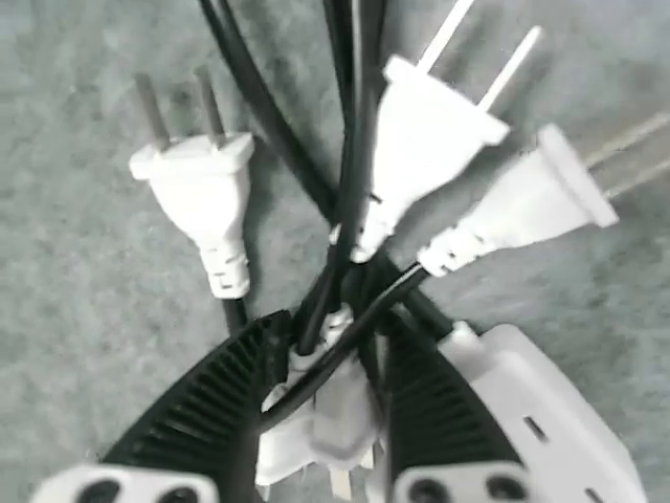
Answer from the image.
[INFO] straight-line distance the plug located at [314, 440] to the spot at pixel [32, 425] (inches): 4.1
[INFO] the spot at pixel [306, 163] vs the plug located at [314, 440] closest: spot at pixel [306, 163]
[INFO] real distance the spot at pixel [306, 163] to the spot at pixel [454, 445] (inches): 2.6
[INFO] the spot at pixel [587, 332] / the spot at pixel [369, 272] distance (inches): 2.3
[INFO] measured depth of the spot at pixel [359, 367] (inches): 5.1
